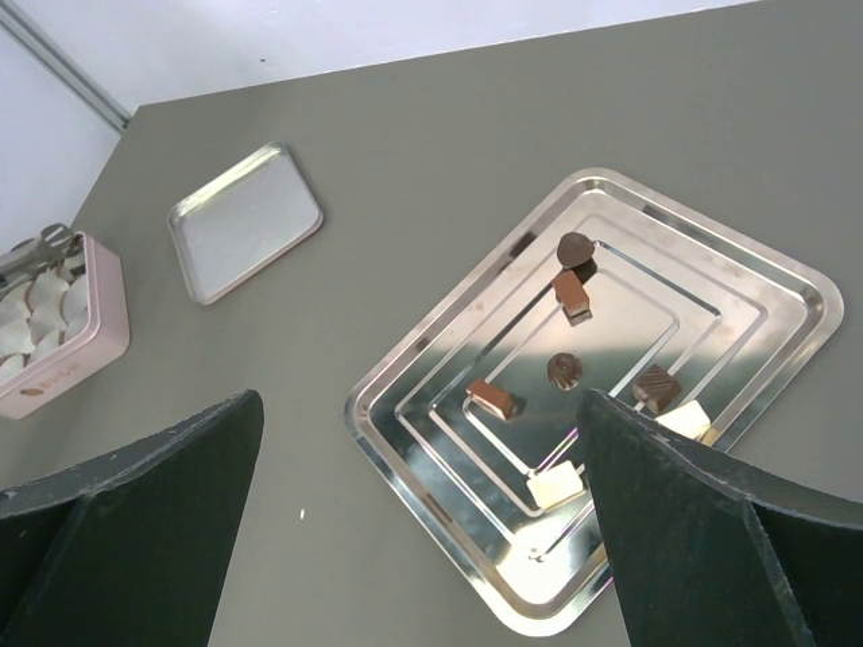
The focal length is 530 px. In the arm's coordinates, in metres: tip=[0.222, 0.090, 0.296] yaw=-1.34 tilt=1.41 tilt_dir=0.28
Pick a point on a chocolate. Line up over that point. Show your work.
Chocolate: pixel (657, 387)
Where the gripper would land: (550, 542)
Offset right in the image ≈ 0.094 m
Offset up in the image ≈ 0.102 m
Image right, in the arm's axes = (cos(yaw), sin(yaw)) = (cos(-1.34), sin(-1.34)) = (0.229, -0.973)
Image up, in the arm's axes = (-sin(yaw), cos(yaw)) = (0.973, 0.229)
Move = offset right × image right + offset up × image up = 0.094 × (0.229, -0.973) + 0.102 × (0.973, 0.229) = (0.121, -0.068) m
Goal = tip + move = (0.222, 0.090) + (0.121, -0.068) = (0.343, 0.022) m
Distance to move = √(0.121² + (-0.068)²) = 0.139 m
Lined up to begin with (within 0.02 m)? 0.139 ≥ 0.02, so no
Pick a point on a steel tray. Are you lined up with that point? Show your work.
Steel tray: pixel (691, 297)
Where the gripper would land: (550, 542)
Offset right in the image ≈ 0.136 m
Offset up in the image ≈ 0.181 m
Image right, in the arm's axes = (cos(yaw), sin(yaw)) = (cos(-1.34), sin(-1.34)) = (0.229, -0.973)
Image up, in the arm's axes = (-sin(yaw), cos(yaw)) = (0.973, 0.229)
Move = offset right × image right + offset up × image up = 0.136 × (0.229, -0.973) + 0.181 × (0.973, 0.229) = (0.207, -0.091) m
Goal = tip + move = (0.222, 0.090) + (0.207, -0.091) = (0.429, -0.001) m
Distance to move = √(0.207² + (-0.091)²) = 0.226 m
Lined up (within 0.02 m)? 0.226 ≥ 0.02, so no
